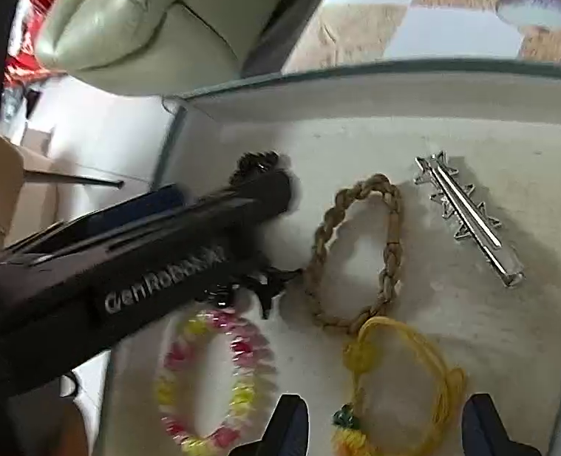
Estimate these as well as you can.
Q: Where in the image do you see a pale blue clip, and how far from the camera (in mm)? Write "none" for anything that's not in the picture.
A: none
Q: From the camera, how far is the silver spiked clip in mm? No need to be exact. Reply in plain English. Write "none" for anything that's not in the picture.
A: The distance between the lens and the silver spiked clip is 152 mm.
